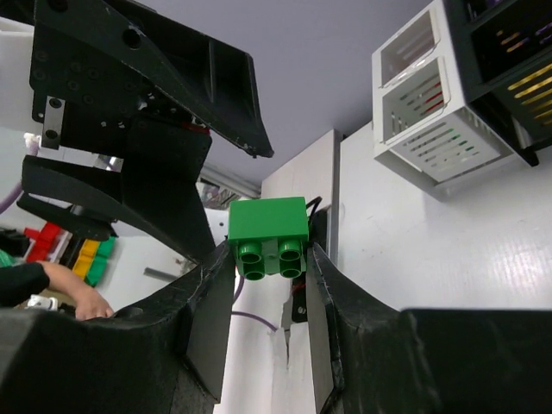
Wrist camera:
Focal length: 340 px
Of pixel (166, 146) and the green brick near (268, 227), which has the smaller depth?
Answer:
the green brick near (268, 227)
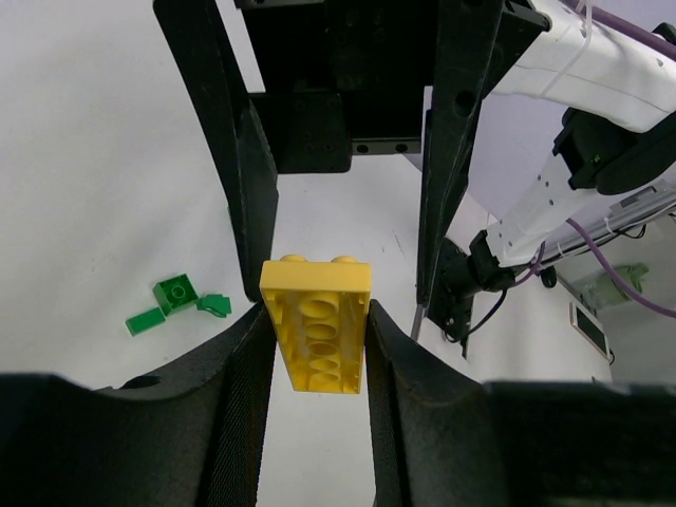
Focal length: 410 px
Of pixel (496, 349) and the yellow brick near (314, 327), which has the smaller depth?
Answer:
the yellow brick near (314, 327)
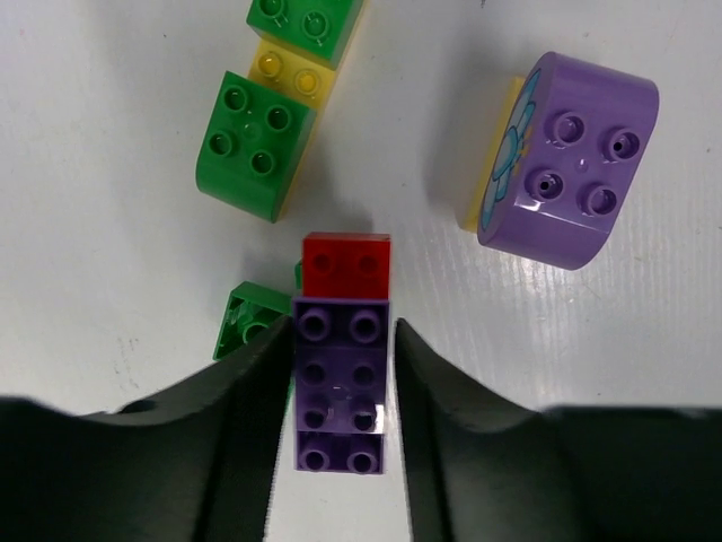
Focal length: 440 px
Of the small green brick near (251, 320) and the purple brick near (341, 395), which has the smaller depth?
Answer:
the purple brick
